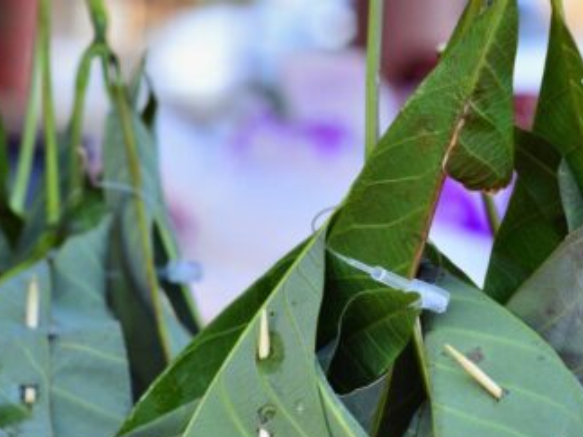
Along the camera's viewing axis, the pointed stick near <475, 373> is 24 in out.
